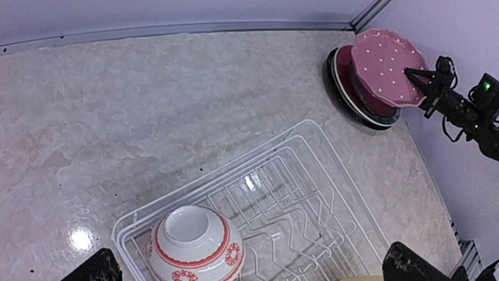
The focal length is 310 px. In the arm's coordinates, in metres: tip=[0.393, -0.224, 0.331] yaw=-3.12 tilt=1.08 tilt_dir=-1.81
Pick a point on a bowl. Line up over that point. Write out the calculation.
Bowl: at (195, 246)
Spot straight below the gripper: (140, 276)
Error right in the picture ≈ 0.040 m
Error up in the picture ≈ 0.033 m
Picture right, in the arm's axes = (cos(yaw), sin(yaw)) = (cos(-3.12), sin(-3.12)) = (-1.000, -0.022)
Picture up, in the arm's axes = (-sin(yaw), cos(yaw)) = (0.022, -1.000)
Move = error right × picture right + error up × picture up = 0.040 × (-1.000, -0.022) + 0.033 × (0.022, -1.000) = (-0.039, -0.034) m
New position = tip + move = (0.393, -0.224) + (-0.039, -0.034) = (0.354, -0.258) m
Length of the move = √((-0.039)² + (-0.034)²) = 0.052 m
Lined up before moving (within 0.02 m)? 0.052 ≥ 0.02, so no
